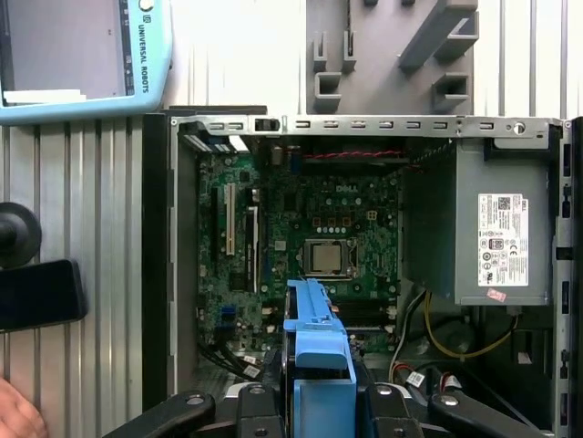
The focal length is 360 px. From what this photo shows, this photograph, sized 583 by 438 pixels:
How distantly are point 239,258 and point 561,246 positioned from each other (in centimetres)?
32.3

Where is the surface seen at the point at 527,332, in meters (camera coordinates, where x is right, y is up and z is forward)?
(0.201, -0.093, 0.303)

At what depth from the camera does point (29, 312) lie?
1.470 feet

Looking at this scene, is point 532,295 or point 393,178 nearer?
point 532,295

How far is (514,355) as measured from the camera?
307 mm

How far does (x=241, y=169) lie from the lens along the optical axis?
44.1 cm

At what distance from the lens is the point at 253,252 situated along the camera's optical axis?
37.2 centimetres

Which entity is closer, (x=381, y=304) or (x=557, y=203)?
(x=557, y=203)

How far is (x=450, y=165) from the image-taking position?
1.025 feet

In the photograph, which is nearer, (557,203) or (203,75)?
(557,203)

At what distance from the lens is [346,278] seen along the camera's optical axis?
440 mm

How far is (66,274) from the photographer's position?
17.55 inches

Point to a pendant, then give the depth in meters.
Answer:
(82, 54), 0.426 meters

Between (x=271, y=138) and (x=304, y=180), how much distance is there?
14.3 cm

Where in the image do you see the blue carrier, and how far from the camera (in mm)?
(314, 332), 145 mm

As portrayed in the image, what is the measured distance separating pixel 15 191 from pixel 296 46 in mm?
406

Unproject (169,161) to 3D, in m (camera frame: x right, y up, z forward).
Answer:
(-0.098, 0.049, 0.289)

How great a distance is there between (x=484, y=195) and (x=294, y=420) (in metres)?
0.257

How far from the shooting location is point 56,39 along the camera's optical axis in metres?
0.427
